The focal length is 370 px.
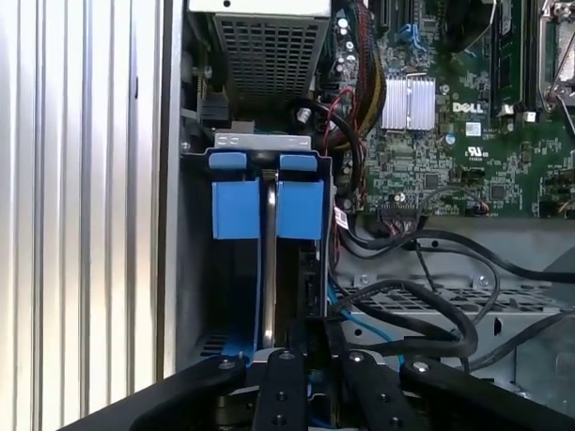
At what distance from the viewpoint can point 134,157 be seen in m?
0.318

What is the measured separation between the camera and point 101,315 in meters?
0.311

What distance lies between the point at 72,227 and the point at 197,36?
21.5 cm

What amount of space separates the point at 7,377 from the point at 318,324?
0.308m

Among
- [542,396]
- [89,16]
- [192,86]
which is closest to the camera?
[192,86]

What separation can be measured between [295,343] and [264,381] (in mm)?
32

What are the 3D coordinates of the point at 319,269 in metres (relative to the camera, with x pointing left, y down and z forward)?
(-0.015, 0.026, 0.178)

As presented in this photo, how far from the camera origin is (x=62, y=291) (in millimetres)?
309

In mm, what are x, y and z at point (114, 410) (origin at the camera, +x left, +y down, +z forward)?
(38, 43, 80)

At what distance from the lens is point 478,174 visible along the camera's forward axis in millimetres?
311

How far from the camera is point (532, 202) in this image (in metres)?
0.323

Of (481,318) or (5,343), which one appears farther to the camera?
(5,343)

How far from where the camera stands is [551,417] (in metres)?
0.077

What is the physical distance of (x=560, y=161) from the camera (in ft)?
1.061

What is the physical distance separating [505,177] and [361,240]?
138 millimetres

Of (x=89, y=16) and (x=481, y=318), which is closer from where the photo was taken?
(x=481, y=318)

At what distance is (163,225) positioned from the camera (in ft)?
0.514

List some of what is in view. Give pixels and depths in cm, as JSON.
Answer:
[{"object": "silver-grey disk", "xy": [267, 273], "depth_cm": 17.9}]
